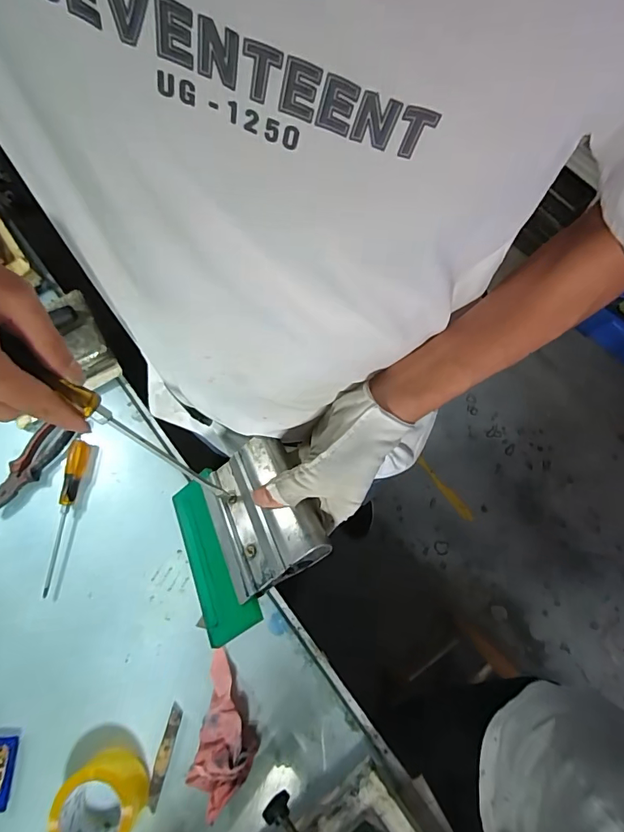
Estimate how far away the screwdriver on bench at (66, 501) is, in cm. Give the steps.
Opposite edges: (78, 439), (46, 598)
Physical size: about 25.9 cm
Apparent size = sqrt((78 - 46)^2 + (598 - 439)^2) = 162 px
Focal length: about 430 px
Depth = focal length * physical size / apparent size = 430 * 25.9 / 162 = 68.7 cm
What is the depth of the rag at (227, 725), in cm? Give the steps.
Opposite edges: (223, 648), (209, 824)
Physical size: about 24.2 cm
Apparent size = sqrt((223 - 209)^2 + (824 - 648)^2) = 177 px
Depth = focal length * physical size / apparent size = 430 * 24.2 / 177 = 58.8 cm
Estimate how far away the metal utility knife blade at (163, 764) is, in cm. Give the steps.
Opposite edges: (178, 704), (149, 808)
Physical size: about 15.1 cm
Apparent size = sqrt((178 - 149)^2 + (808 - 704)^2) = 108 px
Depth = focal length * physical size / apparent size = 430 * 15.1 / 108 = 60.1 cm
